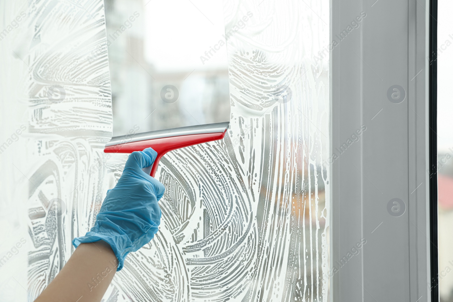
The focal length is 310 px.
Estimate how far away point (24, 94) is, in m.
0.69
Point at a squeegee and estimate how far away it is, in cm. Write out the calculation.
Position in the image: (166, 141)
Edge pixels: (104, 151), (227, 129)
Span in pixels = sqrt((227 - 104)^2 + (151 - 129)^2) = 125 px
Physical span: about 23.2 cm
Depth = focal length * physical span / span in pixels = 310 * 23.2 / 125 = 57.5 cm
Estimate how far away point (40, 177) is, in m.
0.68
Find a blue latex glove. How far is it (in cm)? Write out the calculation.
Position in the image: (128, 209)
Edge pixels: (117, 270), (154, 151)
Span in pixels = sqrt((154 - 117)^2 + (270 - 151)^2) = 125 px
Physical span: about 22.1 cm
Depth = focal length * physical span / span in pixels = 310 * 22.1 / 125 = 54.8 cm
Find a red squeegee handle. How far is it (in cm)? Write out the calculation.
Position in the image: (164, 145)
Edge pixels: (104, 152), (224, 135)
Span in pixels = sqrt((224 - 104)^2 + (152 - 135)^2) = 121 px
Physical span: about 22.2 cm
Depth = focal length * physical span / span in pixels = 310 * 22.2 / 121 = 56.9 cm
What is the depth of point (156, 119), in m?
0.62
